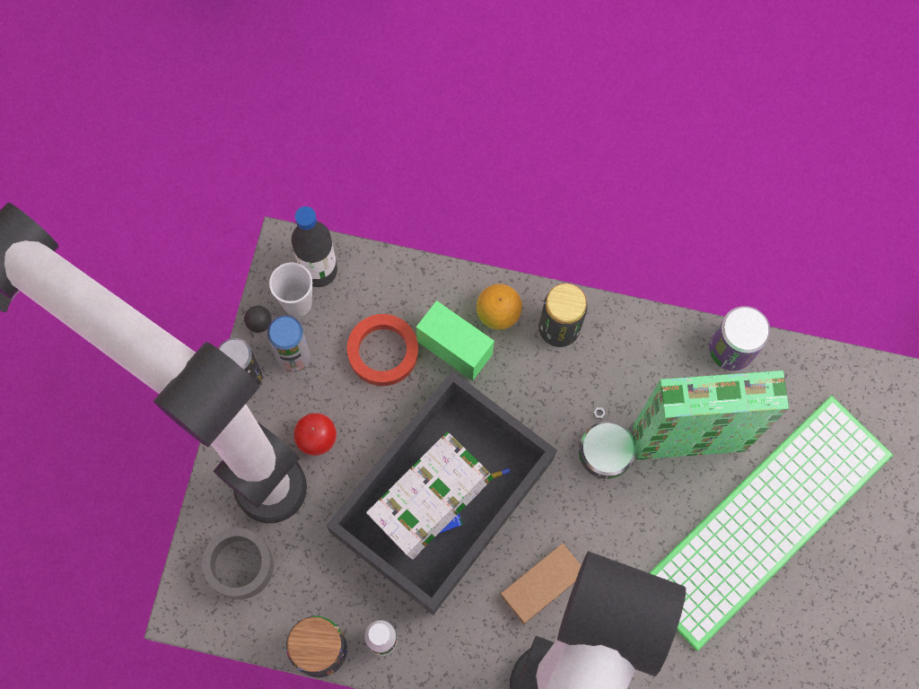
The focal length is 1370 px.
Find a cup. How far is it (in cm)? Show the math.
Location: (293, 288)
Endpoints: (290, 263), (290, 315)
Size in pixels = 315 - 263 = 52 px
Physical size ~ 8.2 cm
Distance = focal length * physical size / size in pixels = 1370 * 8.2 / 52 = 216.0 cm
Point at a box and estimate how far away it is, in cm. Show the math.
Location: (542, 583)
Endpoints: (512, 609), (573, 558)
Size in pixels = sqrt((573 - 512)**2 + (609 - 558)**2) = 80 px
Physical size ~ 11.9 cm
Distance = focal length * physical size / size in pixels = 1370 * 11.9 / 80 = 203.8 cm
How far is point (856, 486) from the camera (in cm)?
210.4
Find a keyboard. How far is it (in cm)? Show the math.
Location: (770, 518)
Endpoints: (733, 491), (794, 552)
Size in pixels = sqrt((794 - 733)**2 + (552 - 491)**2) = 86 px
Physical size ~ 12.7 cm
Distance = focal length * physical size / size in pixels = 1370 * 12.7 / 86 = 202.3 cm
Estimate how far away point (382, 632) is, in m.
1.937
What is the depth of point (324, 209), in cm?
304.1
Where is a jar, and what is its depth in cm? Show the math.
Location: (563, 315)
Endpoints: (543, 308), (582, 321)
Size in pixels = sqrt((582 - 543)**2 + (321 - 308)**2) = 41 px
Physical size ~ 6.2 cm
Distance = focal length * physical size / size in pixels = 1370 * 6.2 / 41 = 207.2 cm
